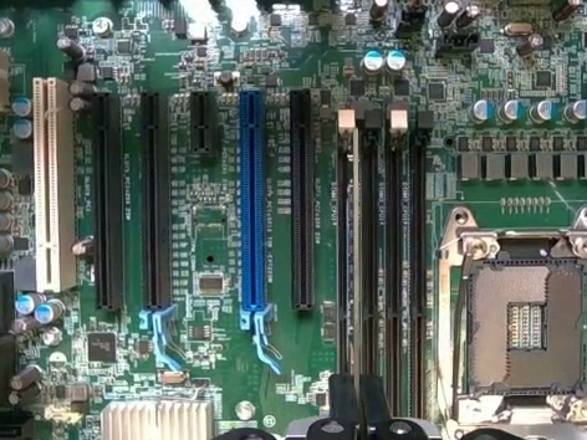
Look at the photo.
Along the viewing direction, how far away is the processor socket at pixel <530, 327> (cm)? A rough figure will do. ~21 cm
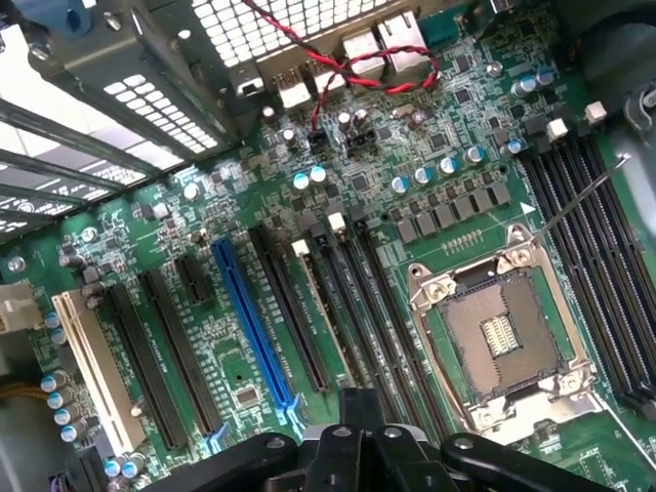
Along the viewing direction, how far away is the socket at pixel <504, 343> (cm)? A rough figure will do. ~21 cm
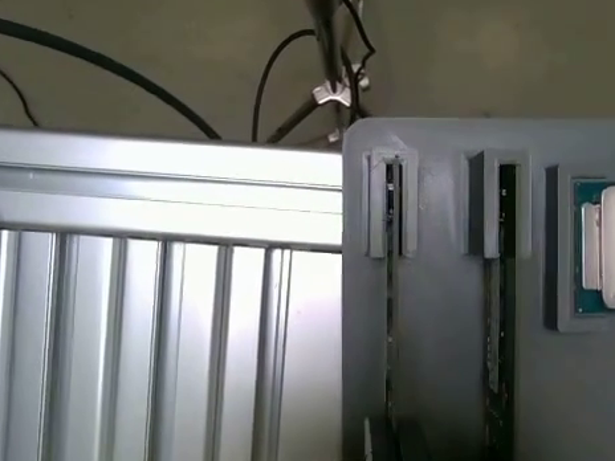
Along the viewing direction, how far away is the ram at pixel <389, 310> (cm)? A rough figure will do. ~19 cm
